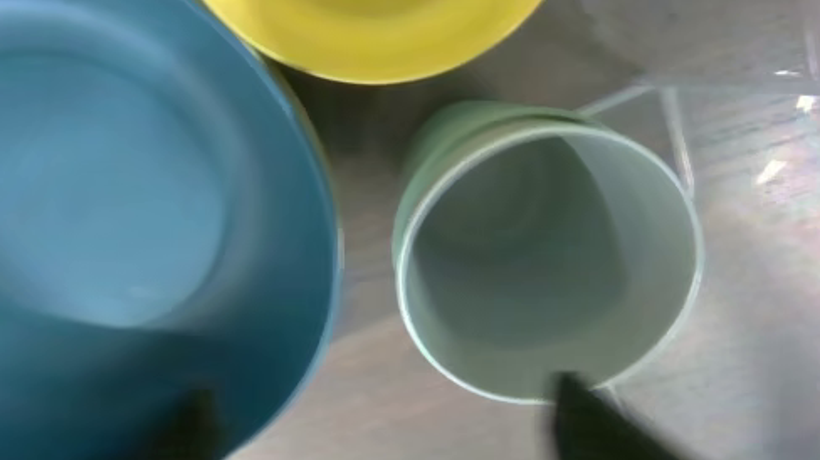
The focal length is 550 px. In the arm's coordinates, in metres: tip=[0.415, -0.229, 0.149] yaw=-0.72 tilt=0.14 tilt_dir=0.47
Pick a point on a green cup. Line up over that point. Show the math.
Green cup: at (548, 247)
Spot straight below the gripper: (368, 173)
Gap right in the picture: about 0.073 m
Gap up in the picture: about -0.022 m
Picture right, in the arm's axes = (cos(yaw), sin(yaw)) = (cos(-0.72), sin(-0.72)) = (0.752, -0.659)
Picture up, in the arm's axes = (-sin(yaw), cos(yaw)) = (0.659, 0.752)
Move = gap right * picture right + gap up * picture up = 0.073 * (0.752, -0.659) + (-0.022) * (0.659, 0.752) = (0.040, -0.065) m
New position = tip + move = (0.415, -0.229) + (0.040, -0.065) = (0.455, -0.294) m
Length of the move = sqrt(0.040^2 + (-0.065)^2) = 0.076 m
Lined up before moving (within 0.02 m)? 0.076 >= 0.02, so no
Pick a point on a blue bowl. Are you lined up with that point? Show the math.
Blue bowl: at (96, 261)
Spot straight below the gripper: (368, 173)
Gap right in the picture: about -0.112 m
Gap up in the picture: about -0.030 m
Picture right, in the arm's axes = (cos(yaw), sin(yaw)) = (cos(-0.72), sin(-0.72)) = (0.752, -0.659)
Picture up, in the arm's axes = (-sin(yaw), cos(yaw)) = (0.659, 0.752)
Move = gap right * picture right + gap up * picture up = -0.112 * (0.752, -0.659) + (-0.030) * (0.659, 0.752) = (-0.104, 0.051) m
New position = tip + move = (0.415, -0.229) + (-0.104, 0.051) = (0.311, -0.178) m
Length of the move = sqrt((-0.104)^2 + 0.051^2) = 0.116 m
Lined up (within 0.02 m)? 0.116 >= 0.02, so no
